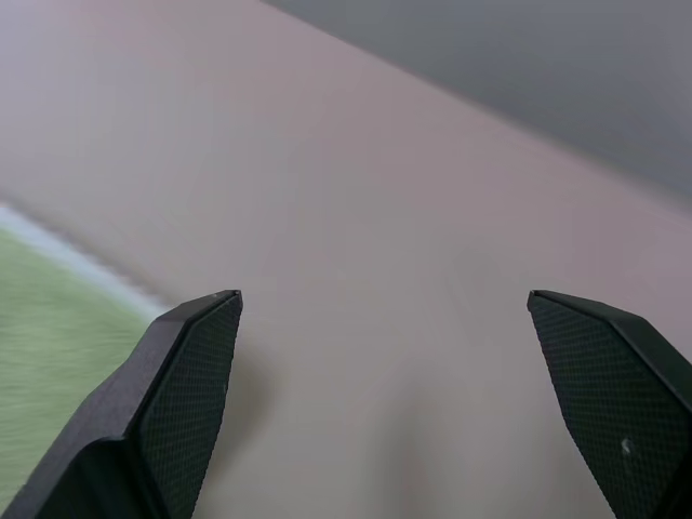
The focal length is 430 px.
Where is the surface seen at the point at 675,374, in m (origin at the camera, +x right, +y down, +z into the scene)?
(0.049, 0.017, 0.061)

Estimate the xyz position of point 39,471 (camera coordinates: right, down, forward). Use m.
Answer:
(-0.038, 0.027, 0.053)

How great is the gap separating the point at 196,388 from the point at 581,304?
0.244 ft

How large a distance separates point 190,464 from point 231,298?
35 millimetres

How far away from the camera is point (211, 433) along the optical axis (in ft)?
0.260

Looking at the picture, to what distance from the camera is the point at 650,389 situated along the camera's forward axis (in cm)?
6.3

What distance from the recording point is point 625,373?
0.223 ft

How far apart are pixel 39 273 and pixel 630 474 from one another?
0.225m

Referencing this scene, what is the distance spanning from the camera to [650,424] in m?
0.063

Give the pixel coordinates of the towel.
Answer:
(50, 325)

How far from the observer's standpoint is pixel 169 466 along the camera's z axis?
0.063 metres

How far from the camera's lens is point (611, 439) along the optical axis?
0.233ft

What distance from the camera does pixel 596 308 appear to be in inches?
3.11

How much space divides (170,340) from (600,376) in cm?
7.4

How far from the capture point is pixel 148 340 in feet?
0.228
